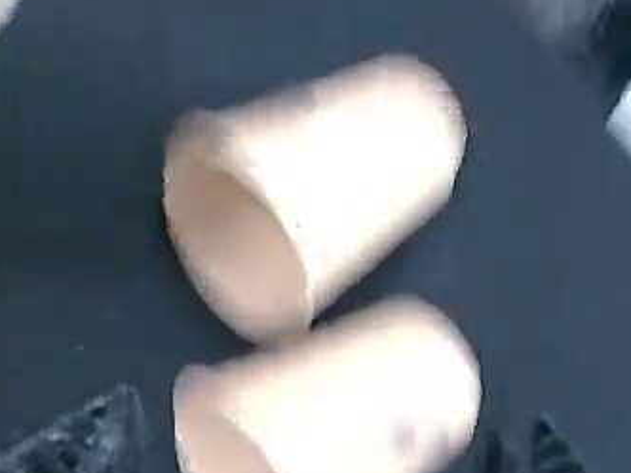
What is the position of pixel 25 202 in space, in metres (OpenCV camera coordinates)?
(-0.103, -0.013, 0.300)

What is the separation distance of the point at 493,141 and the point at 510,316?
0.254 ft

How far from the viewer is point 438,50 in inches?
15.51

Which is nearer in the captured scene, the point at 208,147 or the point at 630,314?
the point at 208,147

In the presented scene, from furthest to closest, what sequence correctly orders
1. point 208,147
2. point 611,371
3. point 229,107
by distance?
point 611,371, point 229,107, point 208,147

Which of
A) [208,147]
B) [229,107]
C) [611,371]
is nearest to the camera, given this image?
[208,147]

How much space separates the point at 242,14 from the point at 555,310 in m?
0.190

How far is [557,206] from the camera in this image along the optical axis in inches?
16.11

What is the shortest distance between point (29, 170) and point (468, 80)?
0.199 metres

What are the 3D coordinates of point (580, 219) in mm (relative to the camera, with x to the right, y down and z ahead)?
(119, -7, 414)

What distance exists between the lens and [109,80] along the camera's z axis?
1.060 ft

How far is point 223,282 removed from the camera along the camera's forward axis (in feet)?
1.041

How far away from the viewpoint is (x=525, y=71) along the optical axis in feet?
1.354

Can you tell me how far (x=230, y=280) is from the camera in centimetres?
31.7

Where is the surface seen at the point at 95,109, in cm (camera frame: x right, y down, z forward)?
(-8.2, -4.8, 31.9)

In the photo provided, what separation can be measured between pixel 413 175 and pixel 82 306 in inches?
5.08

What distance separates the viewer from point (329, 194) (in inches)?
11.28

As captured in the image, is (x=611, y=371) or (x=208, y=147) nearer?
(x=208, y=147)

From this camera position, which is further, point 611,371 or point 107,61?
point 611,371

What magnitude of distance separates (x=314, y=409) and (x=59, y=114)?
0.142 meters

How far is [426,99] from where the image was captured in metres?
0.332

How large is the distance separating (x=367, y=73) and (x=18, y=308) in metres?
0.178

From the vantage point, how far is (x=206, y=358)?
32.0 centimetres
